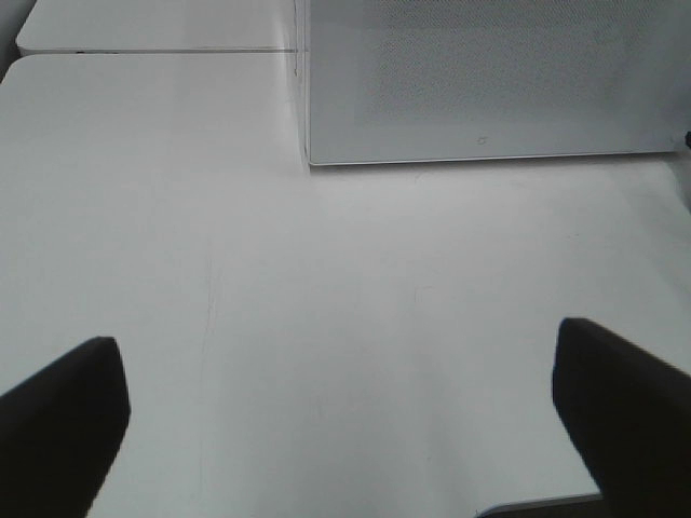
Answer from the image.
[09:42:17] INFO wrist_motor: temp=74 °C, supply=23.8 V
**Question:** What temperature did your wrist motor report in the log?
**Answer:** The wrist motor reported a temperature of 74 °C.

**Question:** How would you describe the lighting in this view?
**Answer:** Soft and fairly even

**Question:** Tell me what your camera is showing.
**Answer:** A mostly bare, pale flat surface with a grey panel standing at the back and two dark gripper fingers at the lower left and right.

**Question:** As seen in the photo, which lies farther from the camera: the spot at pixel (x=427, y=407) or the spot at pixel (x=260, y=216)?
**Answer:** The spot at pixel (x=260, y=216)

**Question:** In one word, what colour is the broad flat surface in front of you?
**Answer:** White

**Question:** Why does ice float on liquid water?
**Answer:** Ice floats because water expands as it freezes, making it less dense than liquid water.

